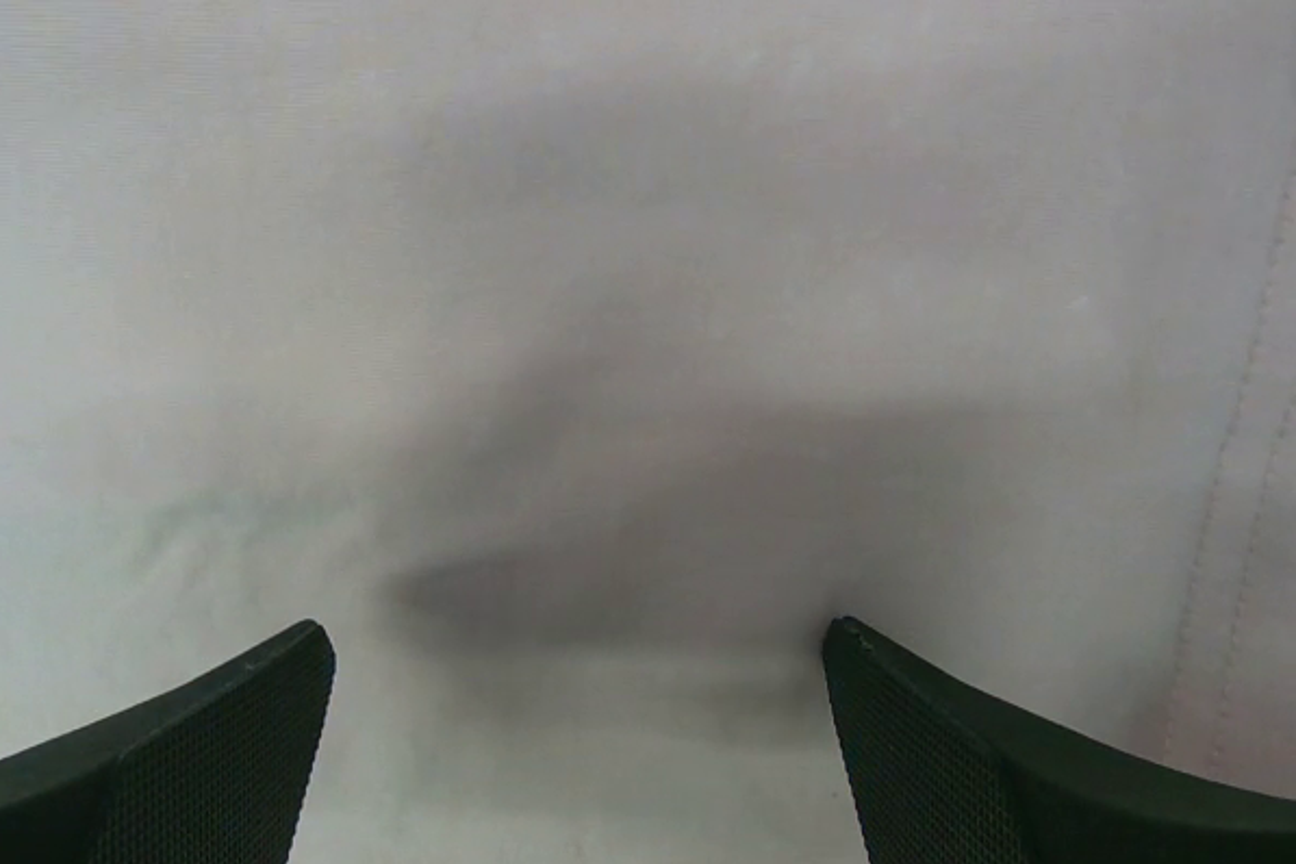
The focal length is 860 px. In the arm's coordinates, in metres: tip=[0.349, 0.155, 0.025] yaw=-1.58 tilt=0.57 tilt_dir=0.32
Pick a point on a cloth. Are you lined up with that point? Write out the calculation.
Cloth: at (580, 348)
Going straight down, the gripper lands at: (586, 612)
Gap right in the picture ≈ 0.001 m
Gap up in the picture ≈ 0.049 m
Picture right, in the arm's axes = (cos(yaw), sin(yaw)) = (cos(-1.58), sin(-1.58)) = (-0.009, -1.000)
Picture up, in the arm's axes = (-sin(yaw), cos(yaw)) = (1.000, -0.009)
Move = gap right × picture right + gap up × picture up = 0.001 × (-0.009, -1.000) + 0.049 × (1.000, -0.009) = (0.049, -0.001) m
New position = tip + move = (0.349, 0.155) + (0.049, -0.001) = (0.398, 0.154) m
Length of the move = √(0.049² + (-0.001)²) = 0.049 m
Lined up (within 0.02 m)? 0.049 ≥ 0.02, so no
